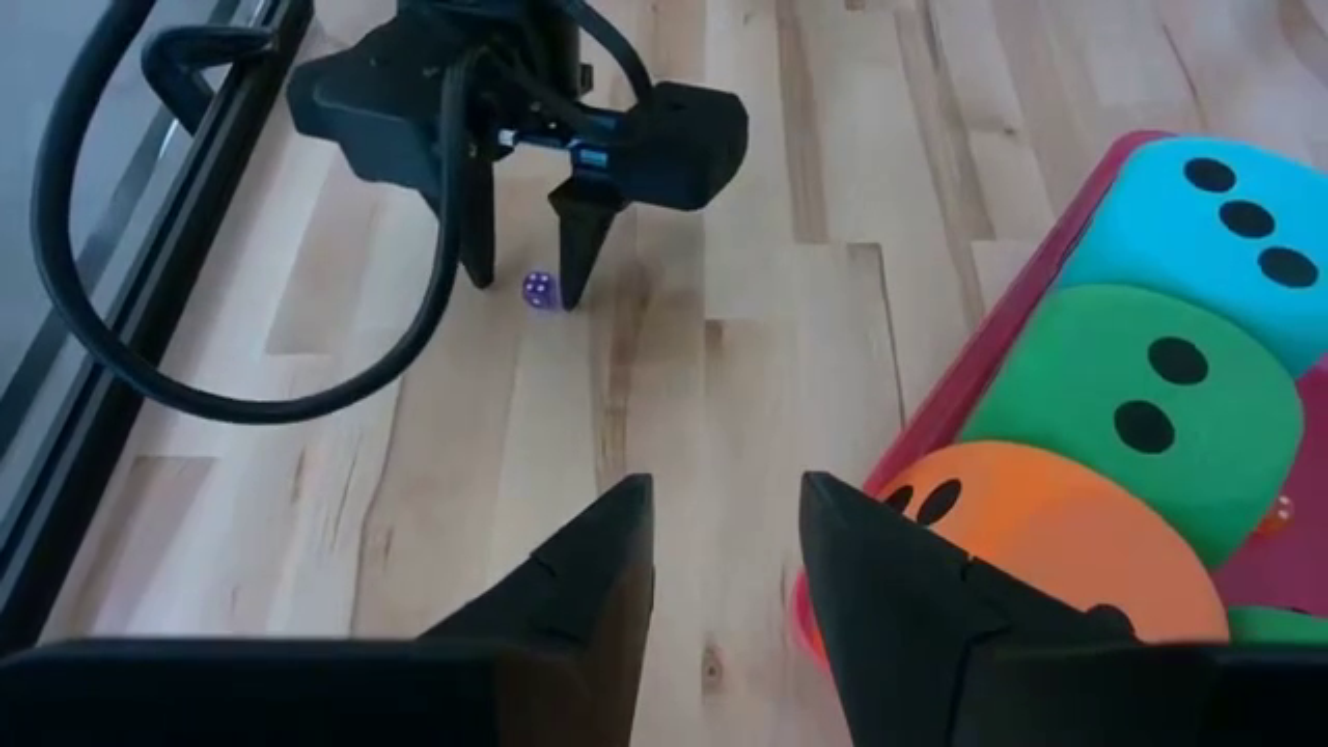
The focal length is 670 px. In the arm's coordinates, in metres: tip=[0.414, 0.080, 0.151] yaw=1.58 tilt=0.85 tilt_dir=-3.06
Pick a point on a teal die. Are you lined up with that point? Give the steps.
Teal die: pixel (1206, 235)
Where the gripper would land if it went straight down: (734, 635)
Gap right in the picture ≈ 0.160 m
Gap up in the picture ≈ 0.110 m
Picture right, in the arm's axes = (cos(yaw), sin(yaw)) = (cos(1.58), sin(1.58)) = (-0.009, 1.000)
Picture up, in the arm's axes = (-sin(yaw), cos(yaw)) = (-1.000, -0.009)
Move = gap right * picture right + gap up * picture up = 0.160 * (-0.009, 1.000) + 0.110 * (-1.000, -0.009) = (-0.111, 0.159) m
Target = tip + move = (0.414, 0.080) + (-0.111, 0.159) = (0.303, 0.239) m
Length of the move = sqrt((-0.111)^2 + 0.159^2) = 0.194 m
Lined up (within 0.02 m)? 0.194 >= 0.02, so no
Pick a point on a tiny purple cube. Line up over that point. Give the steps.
Tiny purple cube: pixel (542, 287)
Where the gripper would land if it went straight down: (734, 635)
Gap right in the picture ≈ -0.085 m
Gap up in the picture ≈ 0.157 m
Picture right, in the arm's axes = (cos(yaw), sin(yaw)) = (cos(1.58), sin(1.58)) = (-0.009, 1.000)
Picture up, in the arm's axes = (-sin(yaw), cos(yaw)) = (-1.000, -0.009)
Move = gap right * picture right + gap up * picture up = -0.085 * (-0.009, 1.000) + 0.157 * (-1.000, -0.009) = (-0.156, -0.086) m
Target = tip + move = (0.414, 0.080) + (-0.156, -0.086) = (0.258, -0.006) m
Length of the move = sqrt((-0.156)^2 + (-0.086)^2) = 0.178 m
Already lined up (within 0.02 m)? 0.178 >= 0.02, so no
